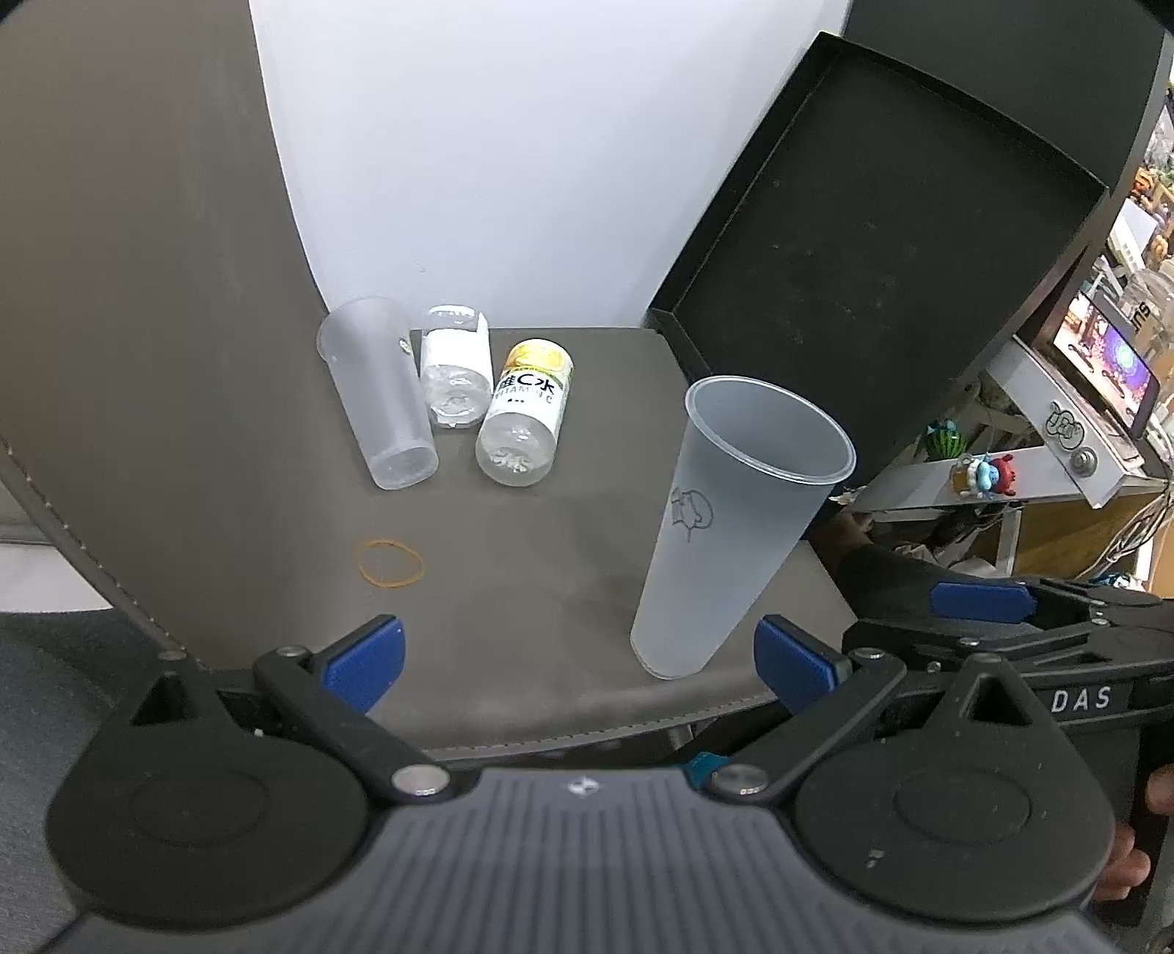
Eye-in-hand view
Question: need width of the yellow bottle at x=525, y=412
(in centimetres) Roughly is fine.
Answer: 6 centimetres

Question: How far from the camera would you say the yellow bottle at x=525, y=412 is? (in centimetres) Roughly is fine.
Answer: 41 centimetres

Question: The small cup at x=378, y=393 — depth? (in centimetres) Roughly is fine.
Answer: 39 centimetres

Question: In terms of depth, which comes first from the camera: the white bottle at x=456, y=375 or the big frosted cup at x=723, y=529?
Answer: the big frosted cup

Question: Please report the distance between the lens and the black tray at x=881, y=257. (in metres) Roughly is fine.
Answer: 0.40 metres

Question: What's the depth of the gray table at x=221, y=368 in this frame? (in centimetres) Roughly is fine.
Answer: 24 centimetres

